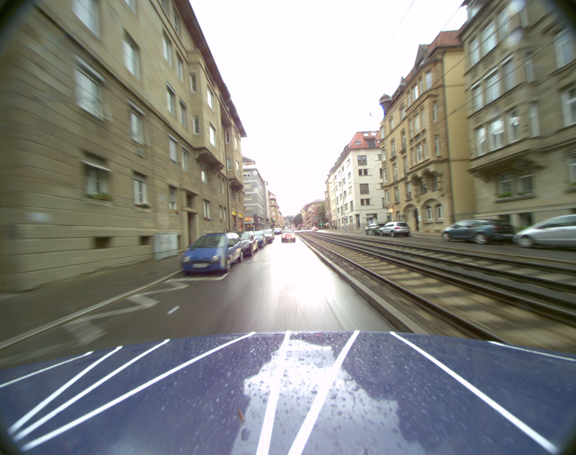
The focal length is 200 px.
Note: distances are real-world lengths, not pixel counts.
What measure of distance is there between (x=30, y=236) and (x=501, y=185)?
25.5 meters

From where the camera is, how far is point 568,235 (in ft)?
27.3

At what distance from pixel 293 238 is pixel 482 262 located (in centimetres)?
1737

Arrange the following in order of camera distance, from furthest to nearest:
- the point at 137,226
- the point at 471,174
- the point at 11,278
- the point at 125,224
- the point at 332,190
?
the point at 332,190
the point at 471,174
the point at 137,226
the point at 125,224
the point at 11,278

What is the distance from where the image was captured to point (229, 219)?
23442 mm

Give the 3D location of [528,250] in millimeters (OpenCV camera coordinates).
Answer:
(11727, 1035, 9910)

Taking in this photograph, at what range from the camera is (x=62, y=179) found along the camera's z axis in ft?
20.2

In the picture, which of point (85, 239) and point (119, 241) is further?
point (119, 241)

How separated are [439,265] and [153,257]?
40.6 ft

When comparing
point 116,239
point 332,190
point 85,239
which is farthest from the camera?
point 332,190

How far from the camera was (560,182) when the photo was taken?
11969 millimetres

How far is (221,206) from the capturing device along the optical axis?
20.9m

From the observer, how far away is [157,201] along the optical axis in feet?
34.9

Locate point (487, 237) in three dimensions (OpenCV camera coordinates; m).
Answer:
(11.69, 0.48, 11.95)

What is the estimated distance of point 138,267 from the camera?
896cm

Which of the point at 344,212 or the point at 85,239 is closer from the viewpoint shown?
the point at 85,239

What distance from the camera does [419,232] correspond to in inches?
981

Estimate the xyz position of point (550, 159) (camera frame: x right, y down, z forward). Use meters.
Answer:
(15.94, -4.28, 12.35)

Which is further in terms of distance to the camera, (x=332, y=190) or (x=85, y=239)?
(x=332, y=190)

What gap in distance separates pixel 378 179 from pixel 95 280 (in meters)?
51.1

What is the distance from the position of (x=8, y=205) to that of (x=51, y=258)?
160 centimetres

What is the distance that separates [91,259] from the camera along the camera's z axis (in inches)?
270

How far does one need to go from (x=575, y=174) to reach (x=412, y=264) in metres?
13.3
